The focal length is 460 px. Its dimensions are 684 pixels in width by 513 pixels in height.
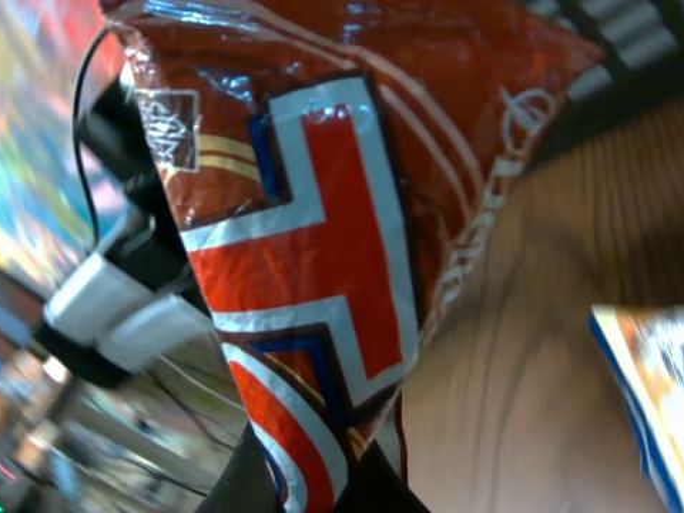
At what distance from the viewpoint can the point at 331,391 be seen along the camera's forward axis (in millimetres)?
63

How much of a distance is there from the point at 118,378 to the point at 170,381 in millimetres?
1035

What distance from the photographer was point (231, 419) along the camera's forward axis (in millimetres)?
1541

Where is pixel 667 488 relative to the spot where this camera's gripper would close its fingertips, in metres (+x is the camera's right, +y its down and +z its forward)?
(0.121, 0.045, 0.077)

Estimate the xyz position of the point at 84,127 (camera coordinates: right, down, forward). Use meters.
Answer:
(-0.161, -0.081, 0.272)

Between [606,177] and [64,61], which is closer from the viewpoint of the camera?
[606,177]

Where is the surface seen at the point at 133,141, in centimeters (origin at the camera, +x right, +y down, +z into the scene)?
(-12.7, -7.0, 26.7)

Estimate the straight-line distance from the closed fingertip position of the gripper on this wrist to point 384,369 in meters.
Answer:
0.038

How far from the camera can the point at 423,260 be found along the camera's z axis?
0.067 m

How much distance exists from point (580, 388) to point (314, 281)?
24.4 cm

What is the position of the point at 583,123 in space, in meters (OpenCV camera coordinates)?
(0.175, -0.098, 0.357)

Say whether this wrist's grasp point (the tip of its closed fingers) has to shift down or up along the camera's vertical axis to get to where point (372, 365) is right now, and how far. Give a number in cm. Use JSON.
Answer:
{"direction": "up", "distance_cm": 1.9}

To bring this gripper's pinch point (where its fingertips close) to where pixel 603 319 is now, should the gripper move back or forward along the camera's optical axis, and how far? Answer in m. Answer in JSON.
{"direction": "forward", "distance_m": 0.099}

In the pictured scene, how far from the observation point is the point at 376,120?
2.49 inches

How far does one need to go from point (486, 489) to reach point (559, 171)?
9.59 inches

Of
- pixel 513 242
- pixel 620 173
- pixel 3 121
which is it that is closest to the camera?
pixel 620 173

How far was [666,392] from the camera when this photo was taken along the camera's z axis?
0.548 feet

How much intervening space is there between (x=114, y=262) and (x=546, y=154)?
0.353m

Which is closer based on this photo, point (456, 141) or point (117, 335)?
point (456, 141)

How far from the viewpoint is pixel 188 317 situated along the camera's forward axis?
1.260 feet

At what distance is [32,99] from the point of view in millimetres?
977

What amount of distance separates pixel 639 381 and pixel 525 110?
0.148 meters

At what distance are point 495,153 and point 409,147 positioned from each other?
0.014 m

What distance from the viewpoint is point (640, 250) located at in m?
0.285

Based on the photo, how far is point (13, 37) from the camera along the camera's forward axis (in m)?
0.872

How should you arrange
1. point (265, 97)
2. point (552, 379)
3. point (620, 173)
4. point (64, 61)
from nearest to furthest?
point (265, 97) → point (552, 379) → point (620, 173) → point (64, 61)

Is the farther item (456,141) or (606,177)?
(606,177)
